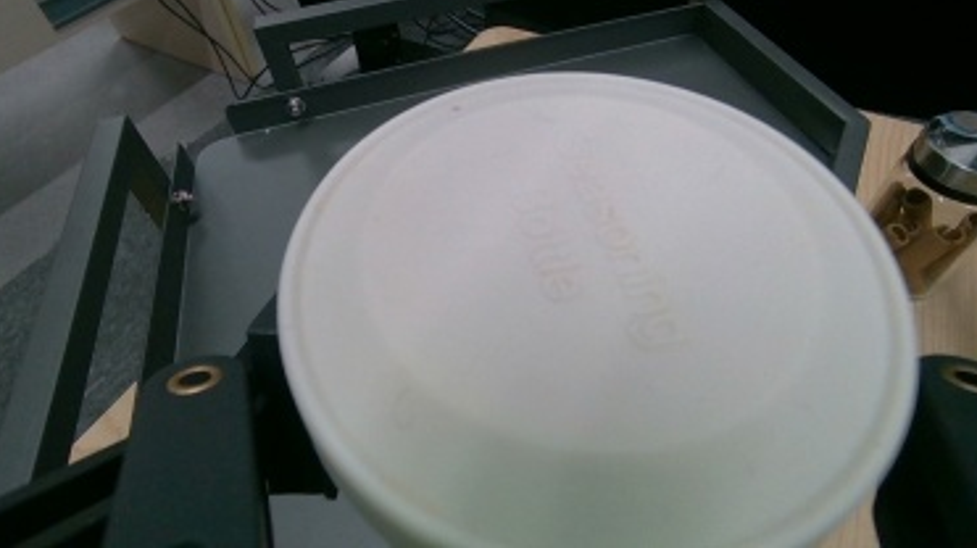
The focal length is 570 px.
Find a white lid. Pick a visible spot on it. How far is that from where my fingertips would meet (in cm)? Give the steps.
Where the fingertips would meet: pixel (528, 270), depth ≈ 11.4 cm
White lid: pixel (593, 312), depth ≈ 6.8 cm
Forward = object depth − fingertip depth = 6.8 − 11.4 = -4.6 cm
Right of the fingertips ≈ 0.4 cm
Down from the fingertips ≈ 0.2 cm
Straight-line distance = √(forward² + right² + down²) = √((-4.6)² + 0.4² + 0.2²) = 4.6 cm
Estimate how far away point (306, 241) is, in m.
0.076
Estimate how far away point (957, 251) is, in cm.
32.7
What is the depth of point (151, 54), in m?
1.951
